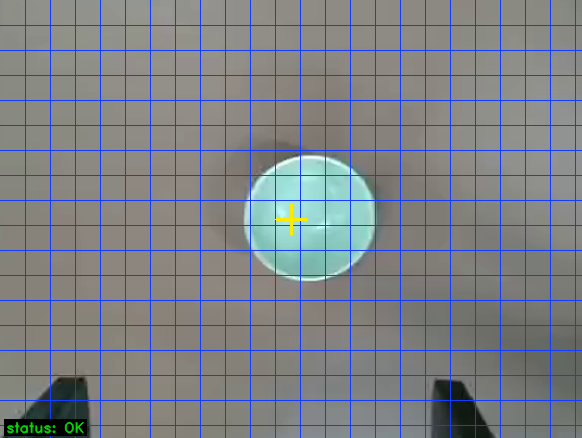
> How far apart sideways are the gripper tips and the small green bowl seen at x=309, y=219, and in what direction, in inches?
right 0.6 inches
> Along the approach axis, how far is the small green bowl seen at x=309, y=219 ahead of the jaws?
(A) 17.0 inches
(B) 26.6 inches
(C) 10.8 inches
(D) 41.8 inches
A
